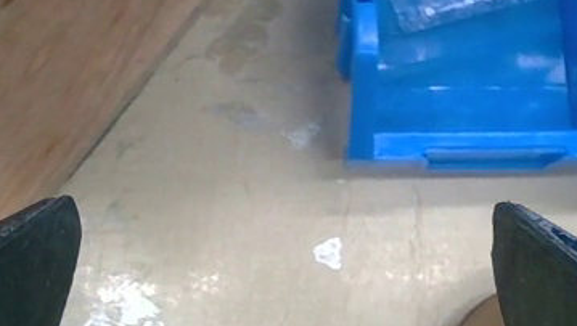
depth of pixel (204,163)
A rough figure will do. Tell me briefly. Answer: The depth is 16 inches.
Could you check if pixel (23,196) is closer to the camera than 30 inches? Answer: yes
Checking: how far is pixel (449,228) from my camera right now? A rough figure will do. Tell me briefly. Answer: Pixel (449,228) sits about 16 inches away.
